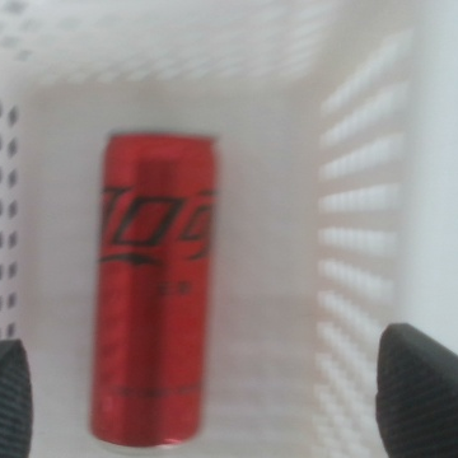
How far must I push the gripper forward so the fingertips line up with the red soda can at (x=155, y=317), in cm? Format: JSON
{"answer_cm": 9.8}
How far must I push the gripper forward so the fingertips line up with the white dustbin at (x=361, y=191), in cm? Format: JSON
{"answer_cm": 11.6}
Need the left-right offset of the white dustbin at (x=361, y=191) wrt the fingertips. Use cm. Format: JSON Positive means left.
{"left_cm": -6.4}
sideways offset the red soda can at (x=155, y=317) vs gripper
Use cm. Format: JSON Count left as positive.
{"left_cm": 1.8}
